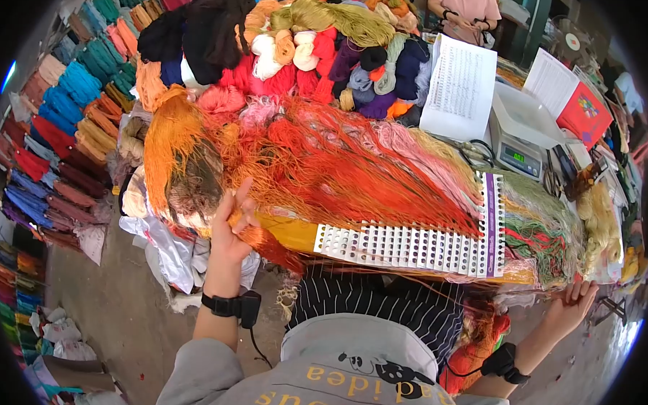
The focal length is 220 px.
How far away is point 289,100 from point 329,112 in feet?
0.364

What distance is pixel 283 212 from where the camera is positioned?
0.516 m

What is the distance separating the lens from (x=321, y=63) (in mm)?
461

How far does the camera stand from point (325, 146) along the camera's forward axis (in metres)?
0.523

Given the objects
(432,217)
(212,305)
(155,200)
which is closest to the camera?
(212,305)

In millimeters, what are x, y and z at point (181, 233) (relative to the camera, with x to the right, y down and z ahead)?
(-443, 95, 582)

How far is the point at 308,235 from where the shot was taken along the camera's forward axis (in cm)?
48.4

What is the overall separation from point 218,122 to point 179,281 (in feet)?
2.551

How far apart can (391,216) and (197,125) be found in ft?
1.687

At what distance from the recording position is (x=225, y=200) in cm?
36.1

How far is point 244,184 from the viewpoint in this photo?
396mm

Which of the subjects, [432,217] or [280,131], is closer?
[432,217]

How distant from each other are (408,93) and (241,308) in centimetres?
59.8

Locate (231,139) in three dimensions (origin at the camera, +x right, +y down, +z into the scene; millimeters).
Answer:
(-242, -168, 535)

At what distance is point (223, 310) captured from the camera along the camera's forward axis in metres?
0.322

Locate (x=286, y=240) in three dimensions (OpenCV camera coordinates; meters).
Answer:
(-0.083, 0.085, 0.488)

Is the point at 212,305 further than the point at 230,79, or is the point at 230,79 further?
the point at 230,79

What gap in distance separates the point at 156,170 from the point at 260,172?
0.934 ft

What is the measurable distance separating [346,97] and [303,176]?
0.226 m

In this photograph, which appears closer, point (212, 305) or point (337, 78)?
point (212, 305)

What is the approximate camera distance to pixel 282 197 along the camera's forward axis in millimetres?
526

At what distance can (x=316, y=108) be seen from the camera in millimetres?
518

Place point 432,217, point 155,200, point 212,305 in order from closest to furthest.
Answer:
1. point 212,305
2. point 432,217
3. point 155,200
